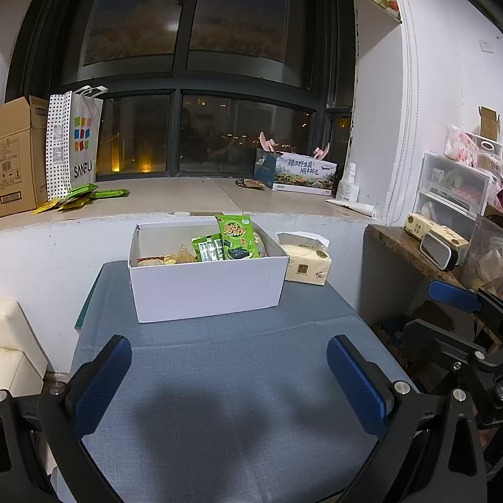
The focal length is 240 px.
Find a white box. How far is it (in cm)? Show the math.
Location: (221, 287)
Endpoints: (129, 274), (287, 255)
Size in pixels = sqrt((287 - 129)^2 + (274 - 255)^2) = 159 px
Actual size ≈ 28.0 cm
Depth = focal length * actual size / size in pixels = 240 * 28.0 / 159 = 42.3 cm
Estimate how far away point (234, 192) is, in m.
0.827
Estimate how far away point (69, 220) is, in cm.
50.9
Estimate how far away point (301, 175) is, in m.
0.917
